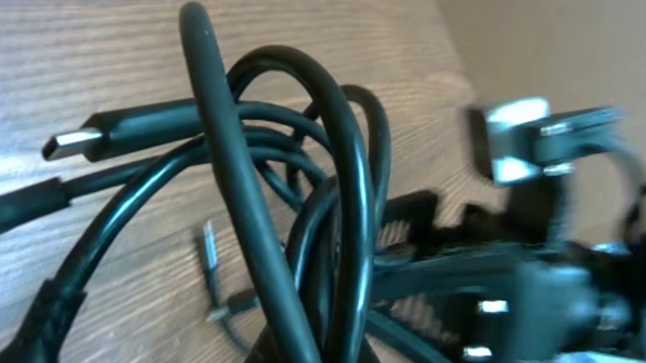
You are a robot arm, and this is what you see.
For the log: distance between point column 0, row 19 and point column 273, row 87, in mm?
203 mm
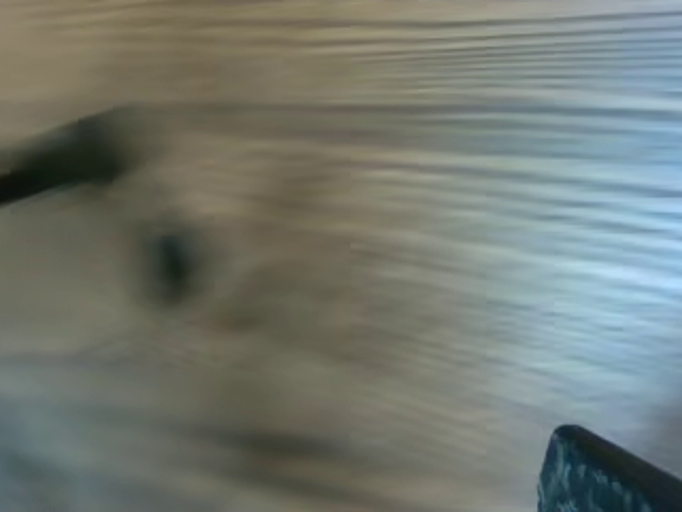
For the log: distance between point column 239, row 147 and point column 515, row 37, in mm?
84 mm
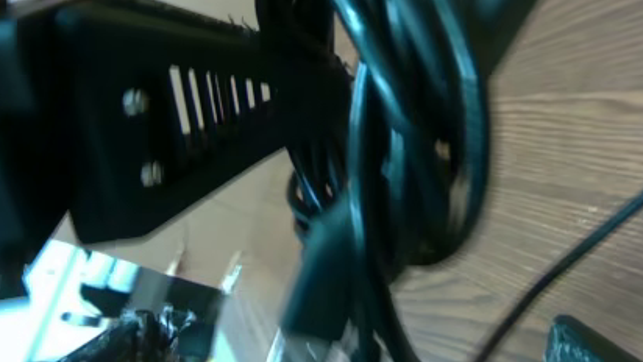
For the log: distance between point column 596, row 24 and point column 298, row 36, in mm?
316 mm
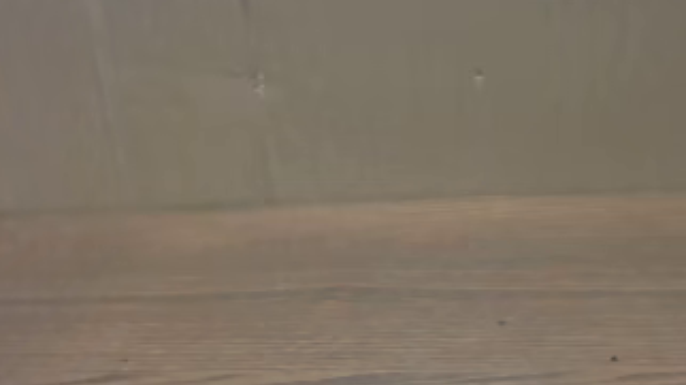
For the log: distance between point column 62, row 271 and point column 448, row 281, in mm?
316 mm
